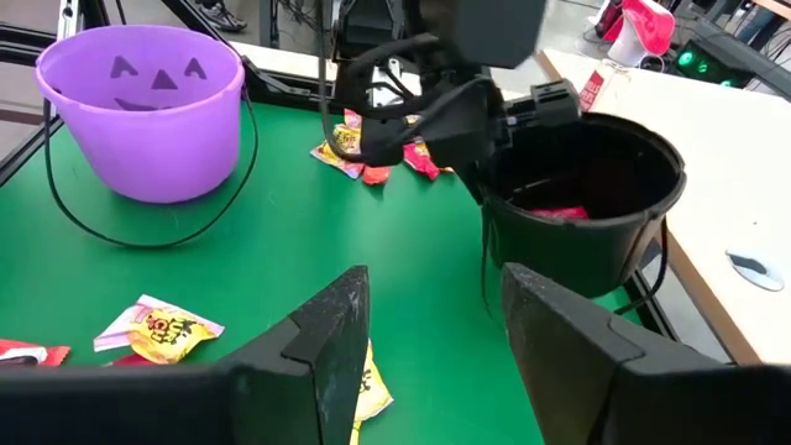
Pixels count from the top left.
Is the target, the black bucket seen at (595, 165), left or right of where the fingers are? right
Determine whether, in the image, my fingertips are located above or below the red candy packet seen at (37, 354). above
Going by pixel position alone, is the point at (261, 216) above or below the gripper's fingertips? above
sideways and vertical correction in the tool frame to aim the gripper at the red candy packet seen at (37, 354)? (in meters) 0.276 meters to the left and 0.141 meters down
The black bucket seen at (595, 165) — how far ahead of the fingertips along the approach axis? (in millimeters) 289 millimeters
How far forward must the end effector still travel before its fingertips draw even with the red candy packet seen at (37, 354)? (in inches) 5.7 inches
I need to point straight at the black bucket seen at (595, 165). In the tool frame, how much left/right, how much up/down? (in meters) 0.184 meters to the right and 0.031 meters down
